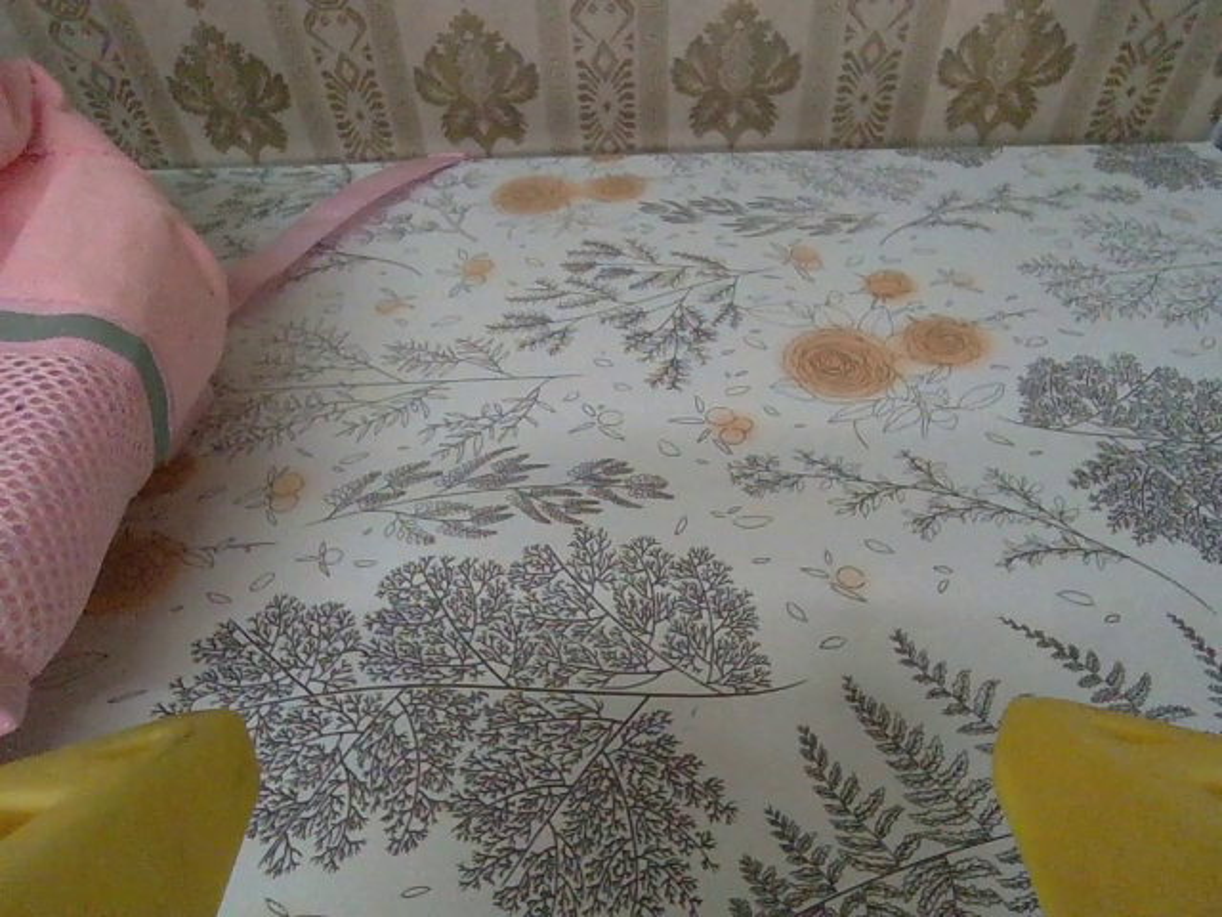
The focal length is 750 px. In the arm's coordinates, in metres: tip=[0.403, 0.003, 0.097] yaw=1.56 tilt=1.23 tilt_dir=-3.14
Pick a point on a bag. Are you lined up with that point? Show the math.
Bag: at (117, 297)
Where the gripper would land, going straight down: below the picture
Error right in the picture: about -0.129 m
Error up in the picture: about 0.125 m
Picture right, in the arm's axes = (cos(yaw), sin(yaw)) = (cos(1.56), sin(1.56)) = (0.011, 1.000)
Picture up, in the arm's axes = (-sin(yaw), cos(yaw)) = (-1.000, 0.011)
Move = error right * picture right + error up * picture up = -0.129 * (0.011, 1.000) + 0.125 * (-1.000, 0.011) = (-0.126, -0.128) m
Target = tip + move = (0.403, 0.003) + (-0.126, -0.128) = (0.277, -0.125) m
Length of the move = sqrt((-0.126)^2 + (-0.128)^2) = 0.180 m
Lined up (within 0.02 m)? 0.180 >= 0.02, so no
